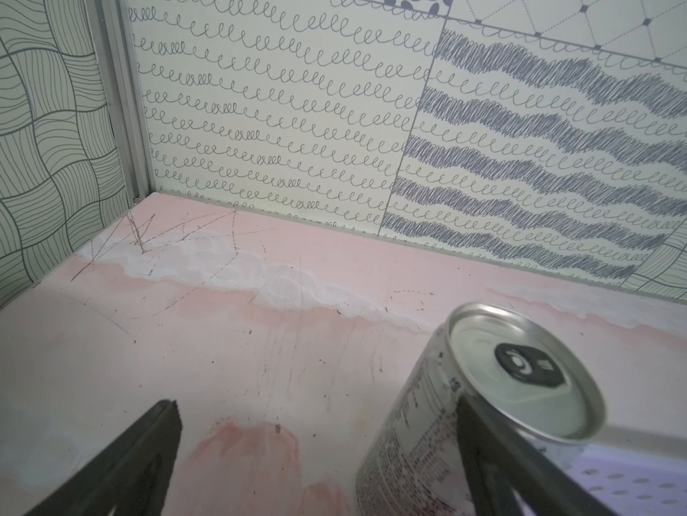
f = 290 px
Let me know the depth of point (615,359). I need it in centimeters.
Roughly 36.3 cm.
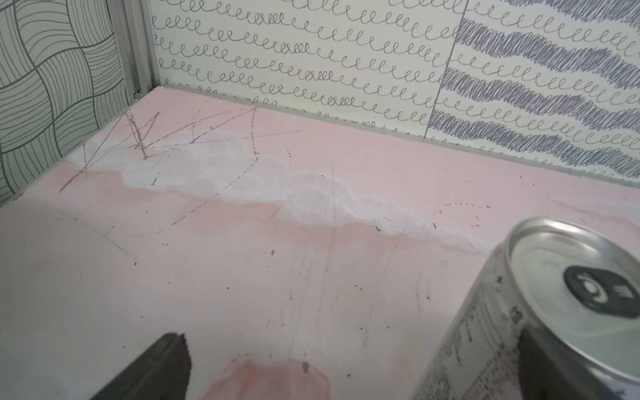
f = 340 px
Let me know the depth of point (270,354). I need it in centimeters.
Roughly 23.3 cm.
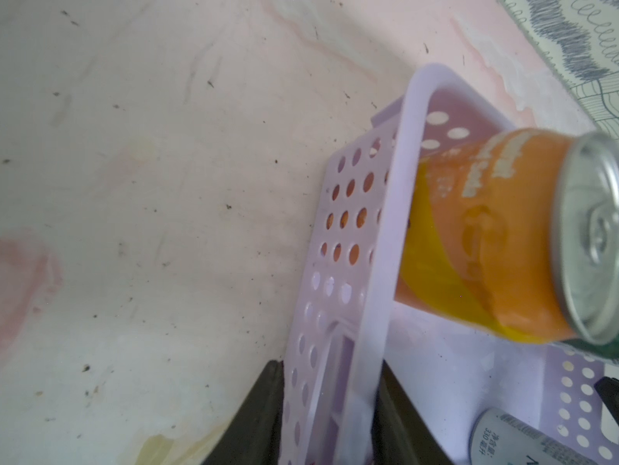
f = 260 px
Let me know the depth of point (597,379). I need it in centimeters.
Roughly 23.1 cm.
